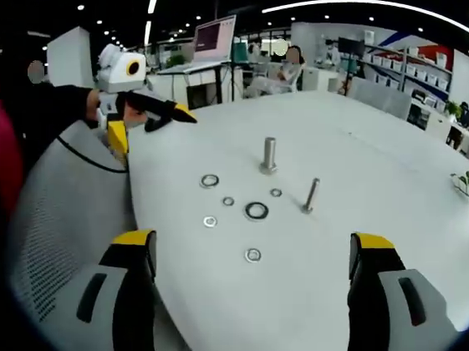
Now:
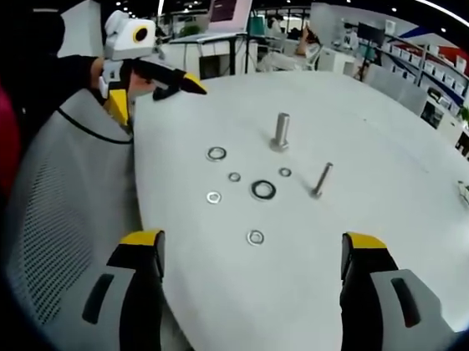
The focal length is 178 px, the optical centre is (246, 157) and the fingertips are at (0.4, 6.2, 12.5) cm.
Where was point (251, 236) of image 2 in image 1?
[248, 254]
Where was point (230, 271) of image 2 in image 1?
[230, 288]
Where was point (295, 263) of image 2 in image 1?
[293, 276]
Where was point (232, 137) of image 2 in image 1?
[223, 164]
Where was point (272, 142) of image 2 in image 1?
[262, 166]
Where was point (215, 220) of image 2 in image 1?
[212, 242]
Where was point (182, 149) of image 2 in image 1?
[177, 177]
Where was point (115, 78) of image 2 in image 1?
[112, 110]
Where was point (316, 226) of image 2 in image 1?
[310, 239]
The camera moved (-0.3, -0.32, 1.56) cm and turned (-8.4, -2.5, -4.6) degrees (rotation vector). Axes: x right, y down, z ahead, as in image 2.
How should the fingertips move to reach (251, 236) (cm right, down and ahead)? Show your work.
Same point in image 1: (248, 254)
Lens distortion: too large to triangulate
Depth ≈ 18.9 cm
Right of the camera ≈ 0.5 cm
Down from the camera ≈ 9.1 cm
Offset = (right, down, depth) - fingertips = (0.5, 9.1, 18.9) - (0.4, 6.2, 12.5) = (0.1, 2.9, 6.4) cm
If I closed now, would that point be between the fingertips? no
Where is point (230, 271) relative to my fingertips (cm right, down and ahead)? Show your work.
Same point in image 1: (230, 288)
Lens distortion: too large to triangulate
Depth ≈ 15.7 cm
Right of the camera ≈ -1.7 cm
Down from the camera ≈ 11.9 cm
Offset = (right, down, depth) - fingertips = (-1.7, 11.9, 15.7) - (0.4, 6.2, 12.5) = (-2.1, 5.7, 3.2) cm
If I closed now, would that point be between the fingertips? no
